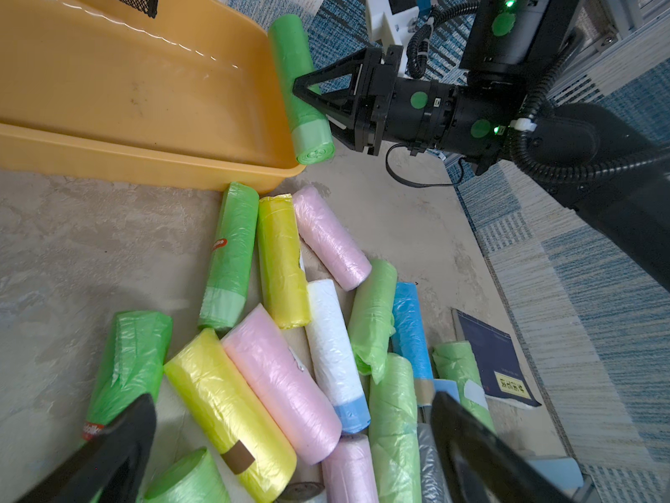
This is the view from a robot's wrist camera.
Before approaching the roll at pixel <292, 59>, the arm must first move 0 centimetres left and 12 centimetres up.
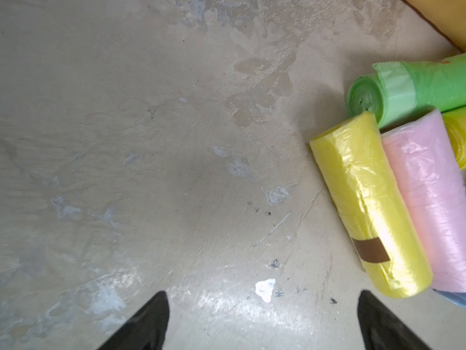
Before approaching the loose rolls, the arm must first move 12 centimetres right and 1 centimetre up.
